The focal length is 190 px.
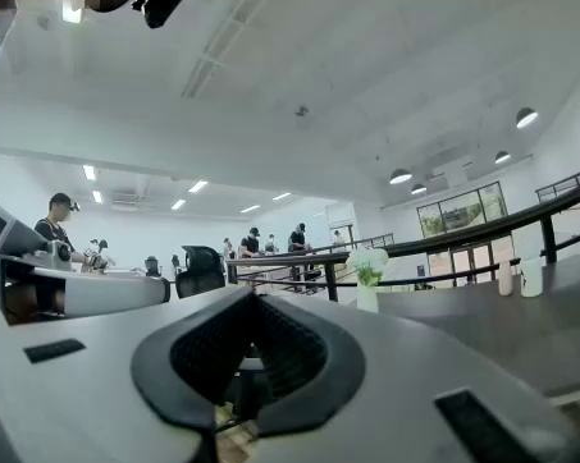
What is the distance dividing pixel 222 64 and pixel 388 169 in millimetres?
6338

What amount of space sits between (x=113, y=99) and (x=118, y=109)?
7.28 inches

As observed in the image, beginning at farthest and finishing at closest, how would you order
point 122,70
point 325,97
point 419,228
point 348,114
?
point 419,228, point 348,114, point 325,97, point 122,70

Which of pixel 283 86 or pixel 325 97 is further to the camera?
pixel 325 97

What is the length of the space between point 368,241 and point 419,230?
9.971 feet

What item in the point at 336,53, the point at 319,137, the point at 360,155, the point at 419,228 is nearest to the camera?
the point at 336,53

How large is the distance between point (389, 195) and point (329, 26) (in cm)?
659.2

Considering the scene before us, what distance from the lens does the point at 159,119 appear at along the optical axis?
1928mm

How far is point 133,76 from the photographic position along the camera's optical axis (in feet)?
4.987

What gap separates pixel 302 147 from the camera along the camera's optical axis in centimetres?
394.2

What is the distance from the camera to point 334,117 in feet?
11.852

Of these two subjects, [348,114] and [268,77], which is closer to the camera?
[268,77]

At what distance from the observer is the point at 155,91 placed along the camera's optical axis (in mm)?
1826

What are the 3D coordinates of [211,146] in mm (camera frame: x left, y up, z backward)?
(1149, 1252, -2518)

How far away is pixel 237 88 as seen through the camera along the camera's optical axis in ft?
7.925

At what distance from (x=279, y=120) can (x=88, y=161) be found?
11.036ft

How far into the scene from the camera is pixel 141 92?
1.695 m

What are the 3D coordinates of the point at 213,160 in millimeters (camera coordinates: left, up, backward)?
(1121, 1030, -2550)

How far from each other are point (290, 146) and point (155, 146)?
2.551m

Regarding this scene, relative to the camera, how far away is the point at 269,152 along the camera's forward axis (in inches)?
129.78

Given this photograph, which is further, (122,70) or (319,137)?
(319,137)

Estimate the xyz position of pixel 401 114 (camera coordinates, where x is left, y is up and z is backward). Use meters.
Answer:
(-2.633, 2.479, -3.661)

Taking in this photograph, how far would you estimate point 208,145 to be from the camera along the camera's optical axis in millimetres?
2473
